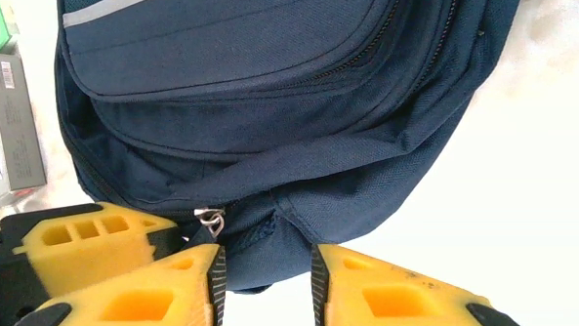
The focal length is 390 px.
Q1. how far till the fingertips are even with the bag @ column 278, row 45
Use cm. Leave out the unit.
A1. 8.6

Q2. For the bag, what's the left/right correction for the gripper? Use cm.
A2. 0.5 to the right

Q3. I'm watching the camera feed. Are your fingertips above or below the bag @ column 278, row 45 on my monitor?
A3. below

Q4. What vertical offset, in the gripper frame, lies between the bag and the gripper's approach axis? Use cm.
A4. 3.1 up

